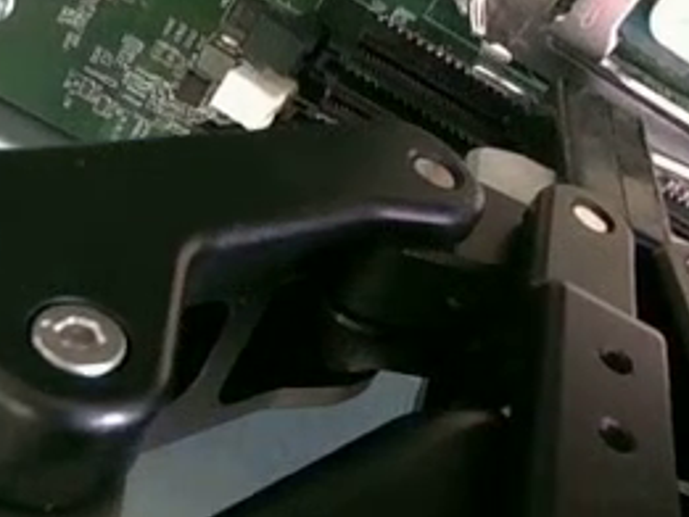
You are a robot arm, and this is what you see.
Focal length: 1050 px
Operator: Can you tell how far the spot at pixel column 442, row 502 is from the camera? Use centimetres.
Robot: 7.8 centimetres
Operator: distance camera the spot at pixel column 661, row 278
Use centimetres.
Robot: 11.7 centimetres
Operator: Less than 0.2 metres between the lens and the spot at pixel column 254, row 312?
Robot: yes
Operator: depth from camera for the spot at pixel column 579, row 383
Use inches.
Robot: 3.3 inches
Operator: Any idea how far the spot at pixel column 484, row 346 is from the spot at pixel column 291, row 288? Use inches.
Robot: 0.8 inches
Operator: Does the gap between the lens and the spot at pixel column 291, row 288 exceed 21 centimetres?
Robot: no
